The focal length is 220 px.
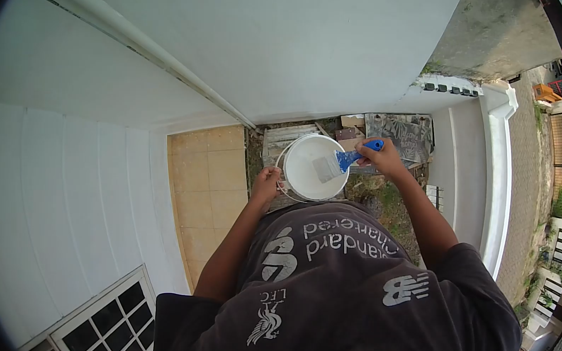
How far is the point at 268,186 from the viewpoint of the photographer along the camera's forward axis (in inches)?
20.93

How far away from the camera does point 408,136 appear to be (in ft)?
6.149

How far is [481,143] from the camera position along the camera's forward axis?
1161mm

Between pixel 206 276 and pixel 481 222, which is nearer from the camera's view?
pixel 206 276

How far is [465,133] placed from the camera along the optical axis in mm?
1389

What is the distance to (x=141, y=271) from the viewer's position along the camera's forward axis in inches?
59.58

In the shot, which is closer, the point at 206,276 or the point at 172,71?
the point at 206,276

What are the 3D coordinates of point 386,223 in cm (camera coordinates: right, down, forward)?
(108.2, 50.5, 204.5)

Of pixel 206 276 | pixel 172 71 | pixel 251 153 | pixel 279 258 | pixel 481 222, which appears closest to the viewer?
pixel 279 258

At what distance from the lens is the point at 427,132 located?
1.873 m

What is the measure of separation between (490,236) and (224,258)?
6.122ft

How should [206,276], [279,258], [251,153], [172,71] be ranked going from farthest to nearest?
[251,153], [172,71], [206,276], [279,258]

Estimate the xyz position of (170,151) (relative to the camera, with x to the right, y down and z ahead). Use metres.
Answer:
(-1.189, -0.246, 2.133)

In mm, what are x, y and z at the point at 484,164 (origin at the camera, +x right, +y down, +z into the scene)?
(1558, -70, 1126)

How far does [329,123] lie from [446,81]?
50.07 inches

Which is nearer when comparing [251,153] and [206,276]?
[206,276]

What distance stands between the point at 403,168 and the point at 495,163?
1.452m

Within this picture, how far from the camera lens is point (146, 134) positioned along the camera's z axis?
5.644 feet

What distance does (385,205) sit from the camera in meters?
2.013

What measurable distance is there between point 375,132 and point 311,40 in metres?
1.234

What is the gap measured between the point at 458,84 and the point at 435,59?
39.4 cm

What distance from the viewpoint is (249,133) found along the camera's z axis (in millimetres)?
2161

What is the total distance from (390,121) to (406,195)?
5.917ft
